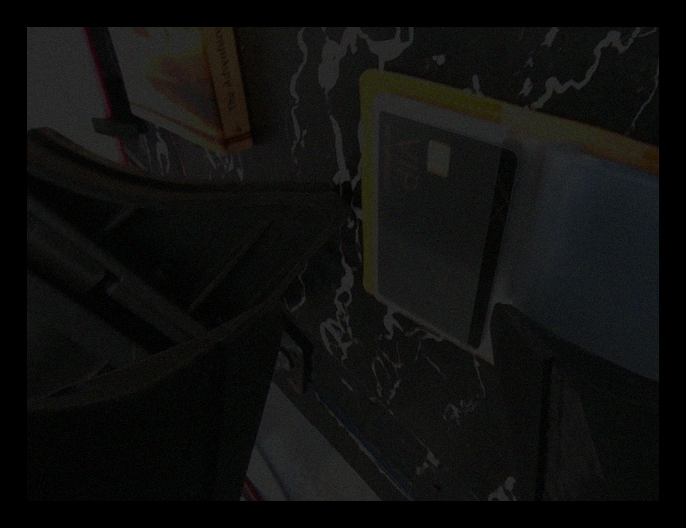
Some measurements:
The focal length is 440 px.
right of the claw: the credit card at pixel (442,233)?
yes
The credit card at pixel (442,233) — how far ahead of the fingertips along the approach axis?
about 28 mm
